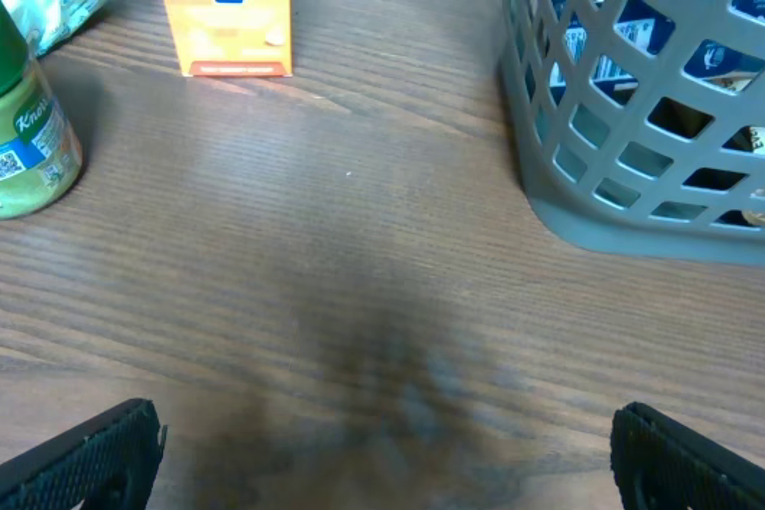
### How far is the container at [645, 182] from the end of the gripper fingers?
a. 9.4 cm
b. 18.5 cm
b.

### Which one's closer to the fingers, the green-lidded jar or the orange Redoxon box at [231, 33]?
a. the orange Redoxon box
b. the green-lidded jar
b.

